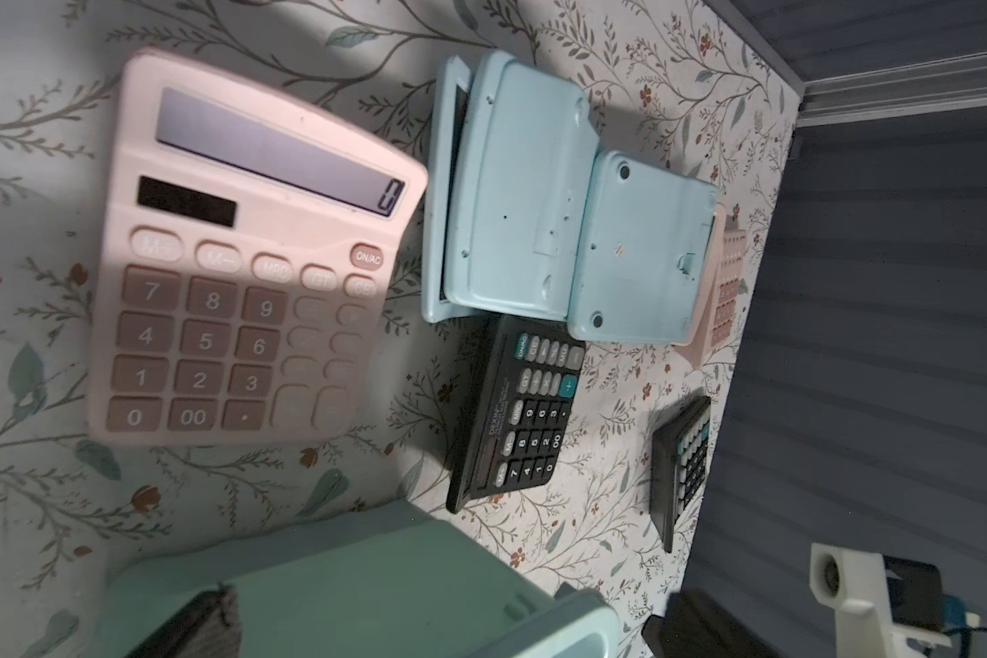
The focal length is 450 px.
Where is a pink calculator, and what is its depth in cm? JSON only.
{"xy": [263, 202], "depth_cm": 18.6}
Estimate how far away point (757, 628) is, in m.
0.65
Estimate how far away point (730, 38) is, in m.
0.41
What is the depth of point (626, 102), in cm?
34.6
